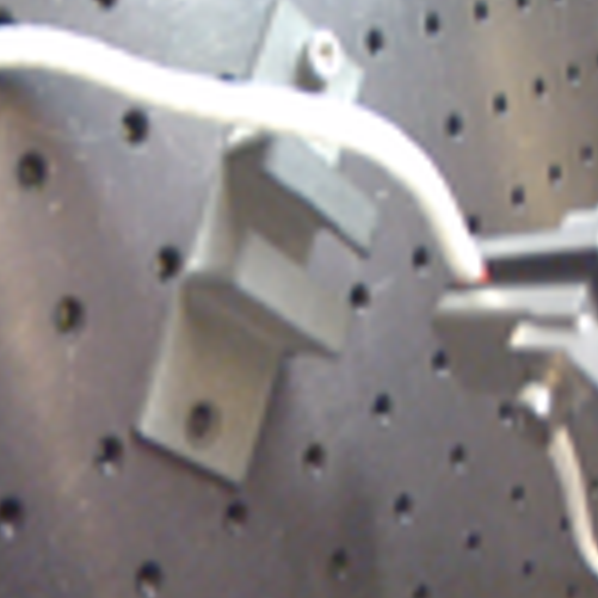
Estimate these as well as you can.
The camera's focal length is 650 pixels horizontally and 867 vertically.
> How far back from the lens is the black perforated board at (58, 502)? In inches, please. Number only.
5.1
> How far off is the black perforated board at (58, 502) from the grey bracket at (255, 292)? In inches, please. Number only.
2.2
> Please compare the grey bracket at (255, 292) and point (206, 416) and say which is nearer to the camera.
grey bracket at (255, 292)
> How far are point (237, 181) and point (95, 539) from each other? In inches, please. Number only.
2.7
> For this photo, is point (126, 520) or point (311, 366) closer to the camera?
point (126, 520)
